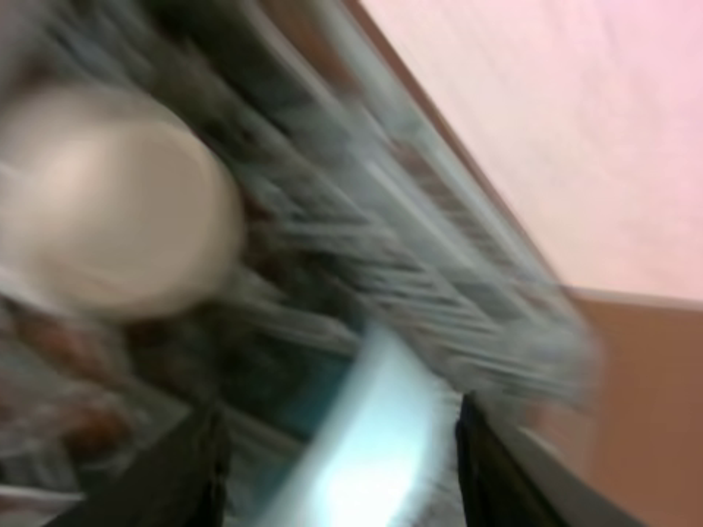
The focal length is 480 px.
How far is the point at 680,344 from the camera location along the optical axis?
0.585 m

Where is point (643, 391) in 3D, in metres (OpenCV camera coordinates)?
(0.353, 0.155, 0.584)

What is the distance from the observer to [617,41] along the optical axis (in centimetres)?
28.3

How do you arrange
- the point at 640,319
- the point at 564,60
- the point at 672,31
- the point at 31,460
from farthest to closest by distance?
the point at 640,319, the point at 564,60, the point at 672,31, the point at 31,460

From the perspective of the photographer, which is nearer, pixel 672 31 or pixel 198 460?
pixel 198 460

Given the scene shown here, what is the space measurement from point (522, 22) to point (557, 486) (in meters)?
0.299

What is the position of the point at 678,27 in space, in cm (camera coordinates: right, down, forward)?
(17.9, -13.0, 26.4)

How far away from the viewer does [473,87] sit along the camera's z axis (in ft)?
1.157

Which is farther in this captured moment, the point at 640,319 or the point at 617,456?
the point at 640,319

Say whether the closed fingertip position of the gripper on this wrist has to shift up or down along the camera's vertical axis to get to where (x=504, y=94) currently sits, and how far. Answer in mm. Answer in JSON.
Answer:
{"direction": "up", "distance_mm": 158}

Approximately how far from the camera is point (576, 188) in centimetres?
42.1

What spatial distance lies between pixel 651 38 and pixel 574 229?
23.3 centimetres

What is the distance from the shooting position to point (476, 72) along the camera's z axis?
338mm

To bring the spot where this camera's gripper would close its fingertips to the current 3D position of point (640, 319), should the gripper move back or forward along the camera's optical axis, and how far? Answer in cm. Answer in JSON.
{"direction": "forward", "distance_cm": 53.3}

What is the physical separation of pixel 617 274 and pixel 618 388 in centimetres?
16.0

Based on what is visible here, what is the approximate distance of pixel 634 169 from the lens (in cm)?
37.6

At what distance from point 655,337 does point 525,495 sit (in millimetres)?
654

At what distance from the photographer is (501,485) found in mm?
66

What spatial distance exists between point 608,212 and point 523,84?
0.569ft

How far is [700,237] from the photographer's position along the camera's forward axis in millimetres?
429

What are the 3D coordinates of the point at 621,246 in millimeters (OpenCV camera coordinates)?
(272, -17, 486)

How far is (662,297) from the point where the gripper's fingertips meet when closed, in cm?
59.5

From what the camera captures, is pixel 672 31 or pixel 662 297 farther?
pixel 662 297

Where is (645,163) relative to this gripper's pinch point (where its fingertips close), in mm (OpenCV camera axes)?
(226, -111, 271)

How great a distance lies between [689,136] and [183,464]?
382 mm

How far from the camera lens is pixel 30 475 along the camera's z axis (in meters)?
0.193

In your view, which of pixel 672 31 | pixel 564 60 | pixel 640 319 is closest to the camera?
pixel 672 31
